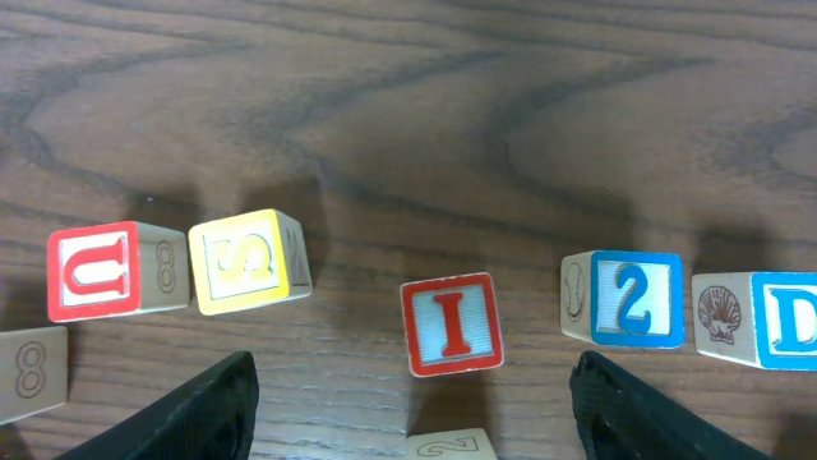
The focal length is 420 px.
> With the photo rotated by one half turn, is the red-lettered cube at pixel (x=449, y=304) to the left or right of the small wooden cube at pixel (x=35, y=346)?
left
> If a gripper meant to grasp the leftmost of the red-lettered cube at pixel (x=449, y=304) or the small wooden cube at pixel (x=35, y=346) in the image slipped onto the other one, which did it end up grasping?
the red-lettered cube
